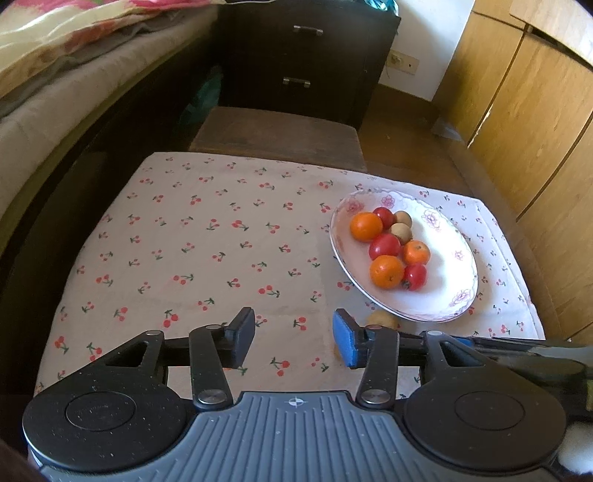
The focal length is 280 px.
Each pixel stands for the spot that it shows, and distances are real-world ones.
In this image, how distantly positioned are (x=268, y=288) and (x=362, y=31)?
87.6cm

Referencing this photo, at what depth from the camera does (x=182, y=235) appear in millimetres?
278

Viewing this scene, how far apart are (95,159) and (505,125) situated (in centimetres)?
114.8

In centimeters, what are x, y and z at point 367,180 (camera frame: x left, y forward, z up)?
(-10.4, 38.9, 10.5)

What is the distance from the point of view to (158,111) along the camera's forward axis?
0.435 meters

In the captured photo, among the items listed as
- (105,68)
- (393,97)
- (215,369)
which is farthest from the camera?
(393,97)

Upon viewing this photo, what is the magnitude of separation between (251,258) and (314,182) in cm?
15.3

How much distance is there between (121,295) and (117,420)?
0.692 ft

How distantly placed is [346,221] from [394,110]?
1.234 m

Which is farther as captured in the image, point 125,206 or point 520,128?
point 520,128

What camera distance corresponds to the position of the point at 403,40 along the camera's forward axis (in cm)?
95.1

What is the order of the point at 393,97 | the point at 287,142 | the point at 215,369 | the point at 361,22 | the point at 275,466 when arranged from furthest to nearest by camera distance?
1. the point at 393,97
2. the point at 361,22
3. the point at 287,142
4. the point at 215,369
5. the point at 275,466

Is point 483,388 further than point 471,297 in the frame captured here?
No

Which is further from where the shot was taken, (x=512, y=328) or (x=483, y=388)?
(x=512, y=328)

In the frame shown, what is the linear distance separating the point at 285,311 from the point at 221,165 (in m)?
0.226

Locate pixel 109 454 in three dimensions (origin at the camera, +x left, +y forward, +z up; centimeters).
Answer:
(3.8, 3.5, -4.1)

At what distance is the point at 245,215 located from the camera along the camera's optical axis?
1.035 ft

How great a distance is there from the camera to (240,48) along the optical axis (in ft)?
2.346

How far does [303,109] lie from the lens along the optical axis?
916 mm

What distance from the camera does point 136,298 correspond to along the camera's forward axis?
221 mm

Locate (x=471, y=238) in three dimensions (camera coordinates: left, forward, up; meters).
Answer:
(-0.269, 0.367, 0.021)

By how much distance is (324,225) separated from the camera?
328 millimetres

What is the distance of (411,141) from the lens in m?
1.074
